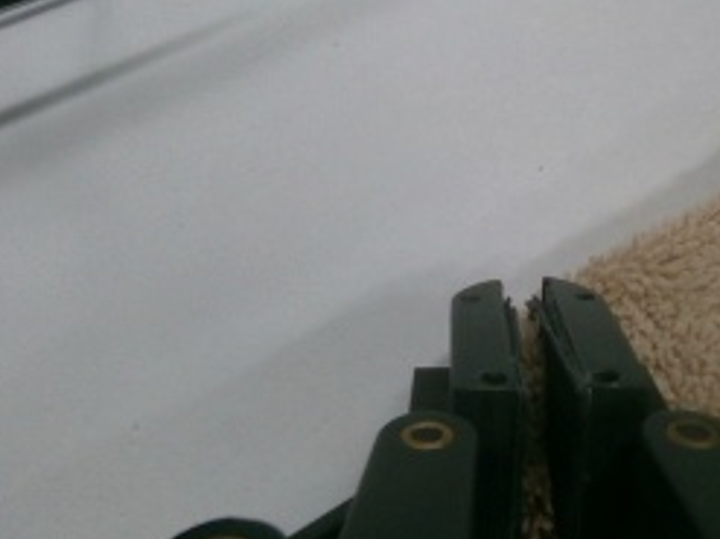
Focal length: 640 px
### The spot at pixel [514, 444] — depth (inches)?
2.9 inches

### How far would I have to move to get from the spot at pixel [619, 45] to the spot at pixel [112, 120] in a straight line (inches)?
4.6 inches

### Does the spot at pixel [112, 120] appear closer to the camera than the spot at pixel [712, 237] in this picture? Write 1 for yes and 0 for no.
0

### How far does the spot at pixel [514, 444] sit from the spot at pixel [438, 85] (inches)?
3.6 inches

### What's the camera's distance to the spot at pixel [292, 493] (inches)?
4.0 inches

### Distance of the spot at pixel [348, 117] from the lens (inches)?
5.3 inches

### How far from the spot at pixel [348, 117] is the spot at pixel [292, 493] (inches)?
3.0 inches

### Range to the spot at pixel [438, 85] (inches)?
5.6 inches

